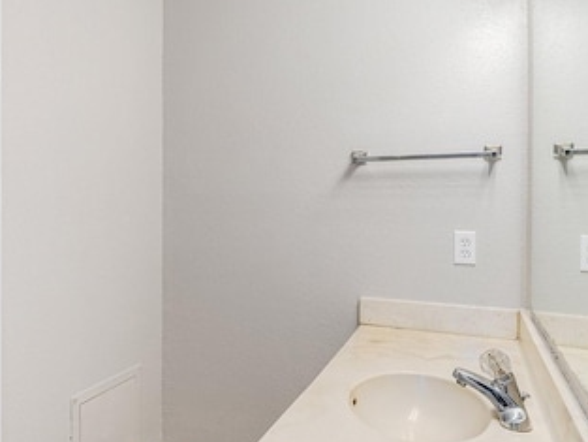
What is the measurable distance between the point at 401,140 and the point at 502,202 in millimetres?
388

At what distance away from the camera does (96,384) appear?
184 centimetres

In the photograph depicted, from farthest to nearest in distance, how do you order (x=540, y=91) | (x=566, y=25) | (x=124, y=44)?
(x=124, y=44), (x=540, y=91), (x=566, y=25)

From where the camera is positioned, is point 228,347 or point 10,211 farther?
point 228,347

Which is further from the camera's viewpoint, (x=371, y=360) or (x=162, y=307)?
(x=162, y=307)

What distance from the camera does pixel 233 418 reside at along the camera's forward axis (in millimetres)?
2121

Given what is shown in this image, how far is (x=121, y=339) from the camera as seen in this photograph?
197 centimetres

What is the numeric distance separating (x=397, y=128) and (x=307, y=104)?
1.16ft

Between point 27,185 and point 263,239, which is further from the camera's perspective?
point 263,239

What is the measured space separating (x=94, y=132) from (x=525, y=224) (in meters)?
1.53

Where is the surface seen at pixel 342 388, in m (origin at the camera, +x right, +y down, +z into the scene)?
(0.10, 0.39, 1.23)

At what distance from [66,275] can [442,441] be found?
126cm

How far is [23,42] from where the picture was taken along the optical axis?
4.75ft

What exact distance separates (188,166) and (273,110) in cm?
45

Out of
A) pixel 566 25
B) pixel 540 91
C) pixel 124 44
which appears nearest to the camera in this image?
pixel 566 25

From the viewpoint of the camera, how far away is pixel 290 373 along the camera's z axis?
202 cm

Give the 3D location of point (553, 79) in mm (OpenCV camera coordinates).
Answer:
(655, -369, 1401)

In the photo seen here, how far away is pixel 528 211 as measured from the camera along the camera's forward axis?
68.6 inches

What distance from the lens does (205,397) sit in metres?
2.17

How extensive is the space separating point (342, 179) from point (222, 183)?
51 cm

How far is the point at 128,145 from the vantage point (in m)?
1.98

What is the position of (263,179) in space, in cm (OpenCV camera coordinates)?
(-14, -17, 203)

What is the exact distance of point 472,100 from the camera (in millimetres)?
1777
